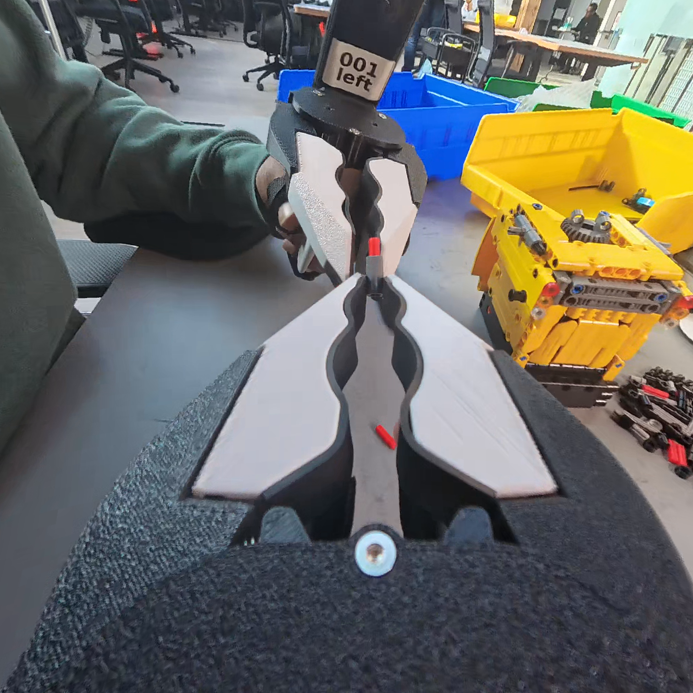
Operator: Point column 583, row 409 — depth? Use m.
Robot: 0.246 m
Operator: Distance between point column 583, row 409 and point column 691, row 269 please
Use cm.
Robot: 30.4 cm
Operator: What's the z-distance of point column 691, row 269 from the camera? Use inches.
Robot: 15.2 in
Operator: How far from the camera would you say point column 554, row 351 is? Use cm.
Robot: 21.8 cm
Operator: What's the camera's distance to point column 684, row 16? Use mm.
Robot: 3440 mm
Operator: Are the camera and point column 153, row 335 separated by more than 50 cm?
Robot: Nope
